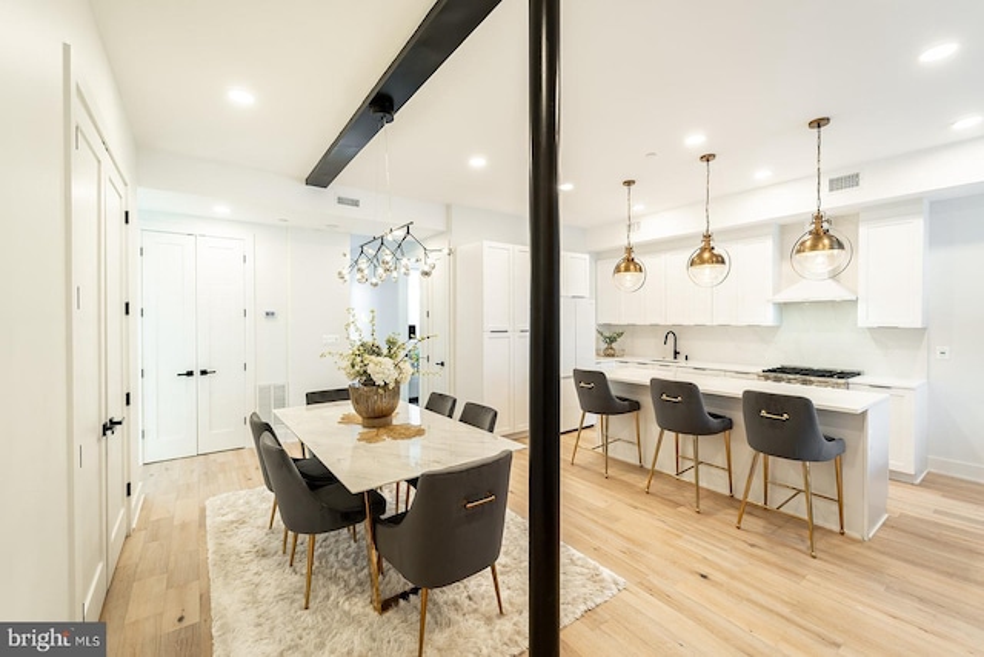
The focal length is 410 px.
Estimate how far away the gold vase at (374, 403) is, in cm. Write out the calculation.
Edge pixels: (350, 400), (400, 400)
Actual size ≈ 33.5 cm
Size in the image = 400 - 350 = 50 px
Distance from the camera = focal length * actual size / size in the image = 410 * 33.5 / 50 = 274.7 cm
